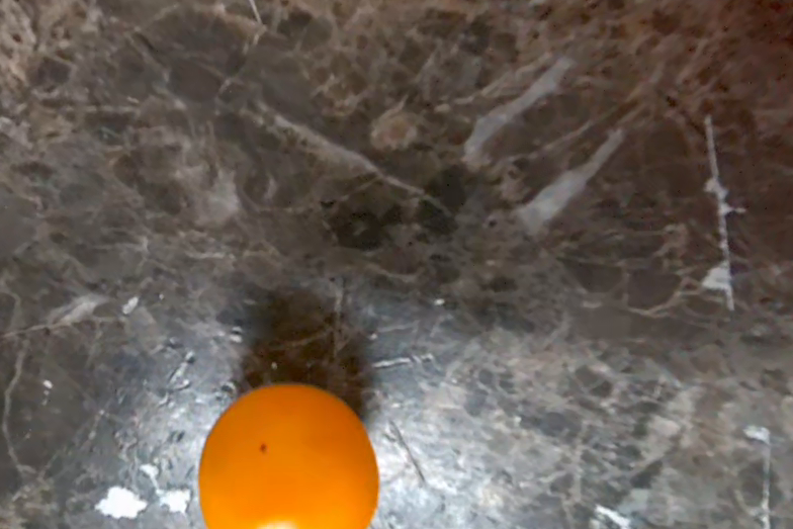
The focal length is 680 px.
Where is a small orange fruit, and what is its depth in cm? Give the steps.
Position in the image: (289, 470)
Opposite edges: (199, 481), (378, 481)
Apparent size = 378 - 199 = 179 px
Actual size ≈ 3.2 cm
Distance = focal length · actual size / apparent size = 680 · 3.2 / 179 = 12.2 cm
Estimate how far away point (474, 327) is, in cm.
13.5
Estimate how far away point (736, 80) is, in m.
0.12
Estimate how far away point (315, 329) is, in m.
0.14
